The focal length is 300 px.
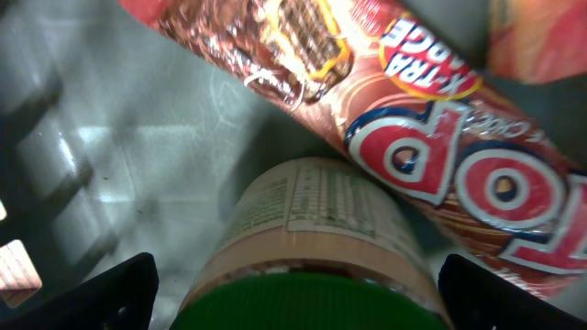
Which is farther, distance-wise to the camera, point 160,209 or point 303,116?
point 160,209

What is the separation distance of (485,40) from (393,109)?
0.119ft

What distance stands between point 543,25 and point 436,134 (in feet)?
0.113

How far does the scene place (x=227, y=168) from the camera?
0.119 metres

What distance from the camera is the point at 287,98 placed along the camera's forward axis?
91mm

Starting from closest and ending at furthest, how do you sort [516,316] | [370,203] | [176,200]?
[516,316]
[370,203]
[176,200]

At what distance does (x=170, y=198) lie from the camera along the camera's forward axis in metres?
0.128

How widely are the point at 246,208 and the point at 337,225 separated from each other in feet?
0.107

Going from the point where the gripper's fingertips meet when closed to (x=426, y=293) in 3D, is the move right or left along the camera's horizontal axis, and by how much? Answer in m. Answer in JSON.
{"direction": "right", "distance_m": 0.027}

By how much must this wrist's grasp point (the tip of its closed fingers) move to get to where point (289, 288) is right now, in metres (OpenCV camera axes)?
(0.000, -0.012, -0.042)

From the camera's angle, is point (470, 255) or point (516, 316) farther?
point (470, 255)

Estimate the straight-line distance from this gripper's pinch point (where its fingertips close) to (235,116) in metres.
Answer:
0.058

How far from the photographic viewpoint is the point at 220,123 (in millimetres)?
112

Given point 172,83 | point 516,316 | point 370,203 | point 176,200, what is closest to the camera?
point 516,316

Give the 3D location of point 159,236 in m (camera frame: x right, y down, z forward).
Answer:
(-0.063, 0.032, 0.136)

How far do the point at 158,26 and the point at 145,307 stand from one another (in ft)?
0.282

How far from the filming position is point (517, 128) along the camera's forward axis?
0.088 meters

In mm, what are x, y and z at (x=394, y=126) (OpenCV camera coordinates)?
(29, -12, 88)

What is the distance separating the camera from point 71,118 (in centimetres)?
11.6

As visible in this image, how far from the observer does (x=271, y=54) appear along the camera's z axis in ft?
0.278

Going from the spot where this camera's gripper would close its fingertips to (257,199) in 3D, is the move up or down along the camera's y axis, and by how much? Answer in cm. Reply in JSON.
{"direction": "up", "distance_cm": 2.3}

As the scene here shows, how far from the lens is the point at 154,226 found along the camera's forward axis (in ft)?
0.441

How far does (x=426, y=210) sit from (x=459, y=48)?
0.052 meters

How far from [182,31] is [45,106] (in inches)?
2.79

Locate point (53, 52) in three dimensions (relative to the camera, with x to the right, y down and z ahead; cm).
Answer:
(-8.7, -4.1, 10.6)

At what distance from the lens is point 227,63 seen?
0.089 m

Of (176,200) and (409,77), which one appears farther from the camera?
(176,200)
